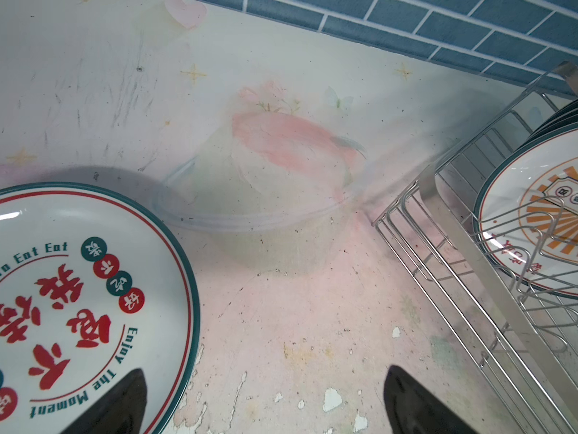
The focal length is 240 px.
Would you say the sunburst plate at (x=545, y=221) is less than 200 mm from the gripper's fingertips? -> No
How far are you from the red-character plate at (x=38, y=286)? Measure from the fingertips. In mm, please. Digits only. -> 190
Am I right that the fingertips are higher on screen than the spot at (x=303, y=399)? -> Yes
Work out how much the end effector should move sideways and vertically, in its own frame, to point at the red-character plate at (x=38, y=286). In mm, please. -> 166 left, 24 down
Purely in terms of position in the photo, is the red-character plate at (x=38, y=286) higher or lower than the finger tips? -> Higher
